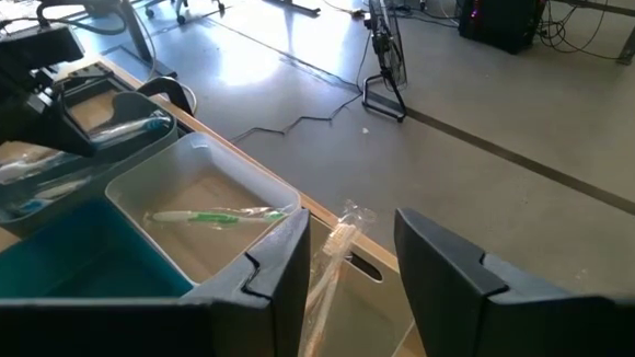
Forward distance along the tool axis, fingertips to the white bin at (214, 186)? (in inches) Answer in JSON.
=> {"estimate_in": 12.3}
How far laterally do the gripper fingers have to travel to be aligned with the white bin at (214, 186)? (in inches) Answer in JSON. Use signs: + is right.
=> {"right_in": -6.0}
